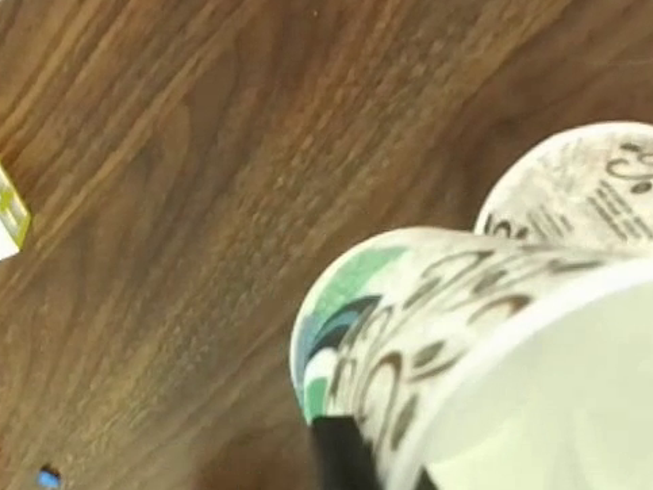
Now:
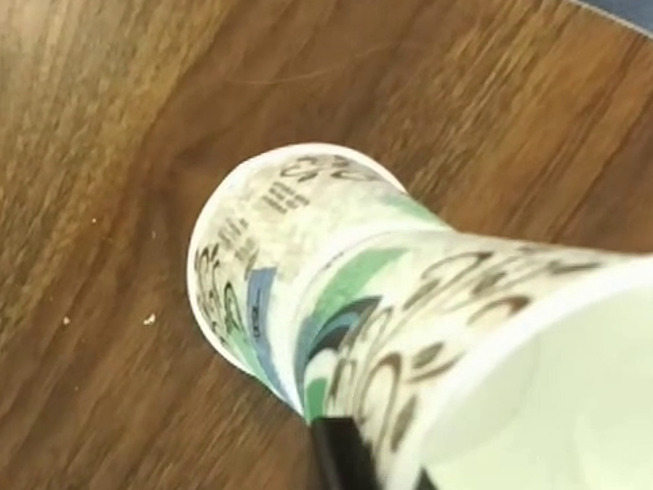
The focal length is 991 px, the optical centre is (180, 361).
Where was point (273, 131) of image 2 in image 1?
[596, 113]
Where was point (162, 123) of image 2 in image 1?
[485, 91]
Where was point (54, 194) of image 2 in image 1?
[361, 147]
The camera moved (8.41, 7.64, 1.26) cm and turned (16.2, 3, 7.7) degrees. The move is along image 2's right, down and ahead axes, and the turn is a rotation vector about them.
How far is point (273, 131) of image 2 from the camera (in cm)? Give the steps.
Match in image 1: (596, 113)
Lens distortion: small
Corrected for the turn = (596, 113) rotated by (-16.2, -3, -7.7) degrees = (506, 353)
Shift in x = 506 − 273 = 233 px
Pixels from centre = 506 − 180 = 326 px
Depth = (focal length × move right − pixels from centre × move ahead) / shift = (991 × 8.41 − 326 × 1.26) / 233 = (8334.31 − 410.76) / 233 = 7923.55 / 233 = 34.0 cm
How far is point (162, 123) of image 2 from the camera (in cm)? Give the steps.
Match in image 1: (485, 91)
Lens distortion: small
Corrected for the turn = (485, 91) rotated by (-16.2, -3, -7.7) degrees = (400, 346)
Shift in x = 400 − 162 = 238 px
Pixels from centre = 400 − 180 = 220 px
Depth = (focal length × move right − pixels from centre × move ahead) / shift = (991 × 8.41 − 220 × 1.26) / 238 = (8334.31 − 277.2) / 238 = 8057.11 / 238 = 33.9 cm
